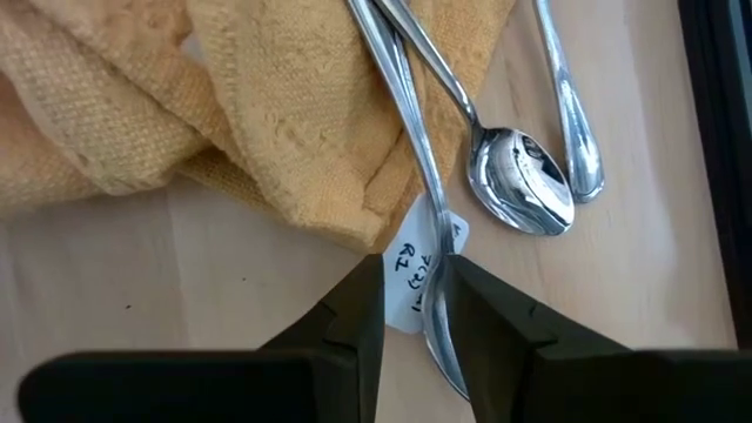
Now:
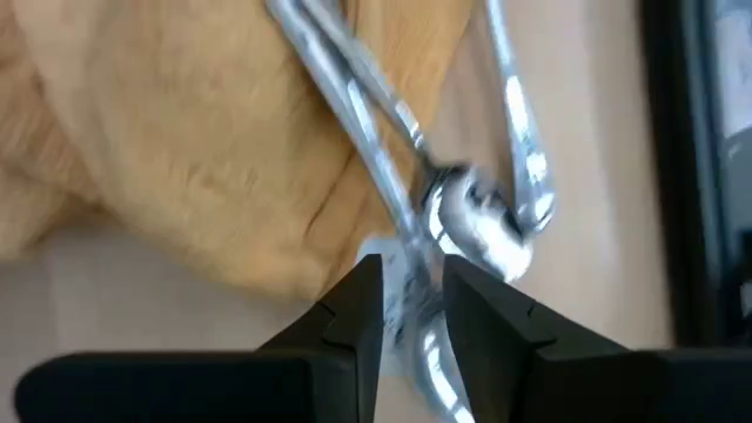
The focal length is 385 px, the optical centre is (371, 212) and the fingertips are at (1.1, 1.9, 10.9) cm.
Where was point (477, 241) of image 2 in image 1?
[522, 187]
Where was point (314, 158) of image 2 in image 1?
[371, 126]
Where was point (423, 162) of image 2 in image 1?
[473, 124]
